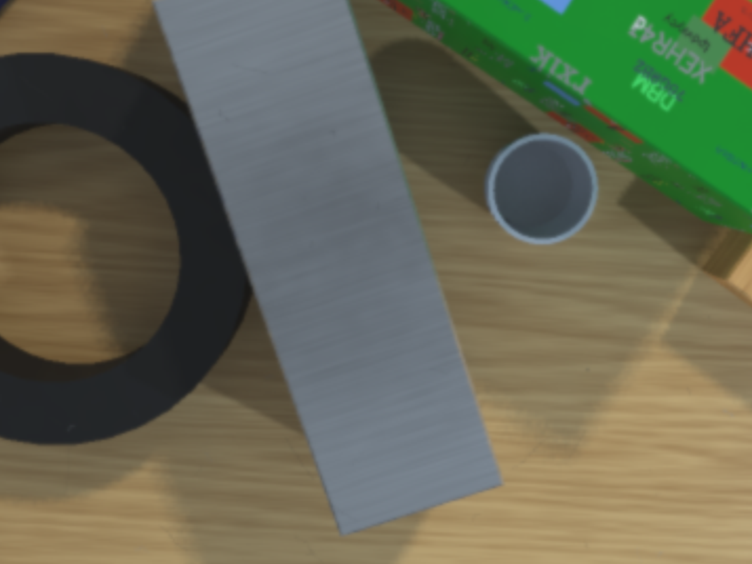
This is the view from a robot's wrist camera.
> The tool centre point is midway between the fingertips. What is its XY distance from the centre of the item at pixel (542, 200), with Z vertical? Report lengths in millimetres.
~55mm
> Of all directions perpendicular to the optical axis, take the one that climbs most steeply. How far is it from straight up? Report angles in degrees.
~81°
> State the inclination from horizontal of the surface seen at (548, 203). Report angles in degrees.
~1°
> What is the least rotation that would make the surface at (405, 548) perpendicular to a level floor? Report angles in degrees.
~90°
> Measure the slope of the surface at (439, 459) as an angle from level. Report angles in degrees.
~0°
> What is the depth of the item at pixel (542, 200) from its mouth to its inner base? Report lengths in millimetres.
~24mm
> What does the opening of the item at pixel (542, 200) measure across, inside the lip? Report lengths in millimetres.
~29mm
